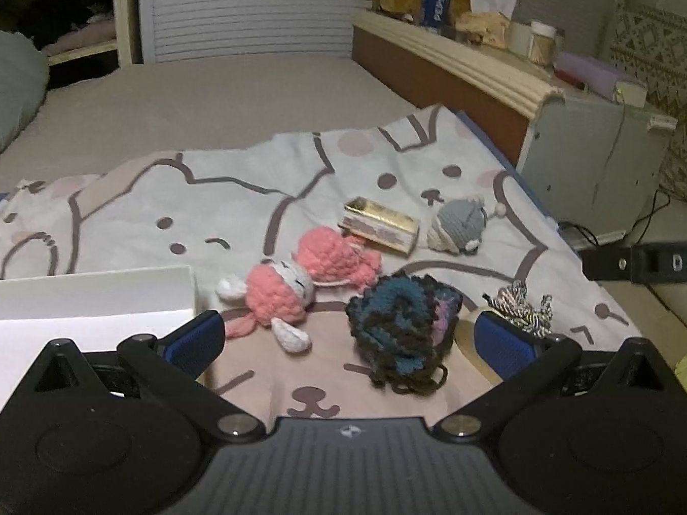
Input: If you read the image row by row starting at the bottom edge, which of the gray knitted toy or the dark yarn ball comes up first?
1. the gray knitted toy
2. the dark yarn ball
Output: 2.
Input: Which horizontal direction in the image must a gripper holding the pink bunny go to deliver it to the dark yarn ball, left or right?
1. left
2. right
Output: 2.
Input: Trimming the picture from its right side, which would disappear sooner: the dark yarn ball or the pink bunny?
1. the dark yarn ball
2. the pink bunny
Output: 1.
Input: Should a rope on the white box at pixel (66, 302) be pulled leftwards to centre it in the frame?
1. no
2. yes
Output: 1.
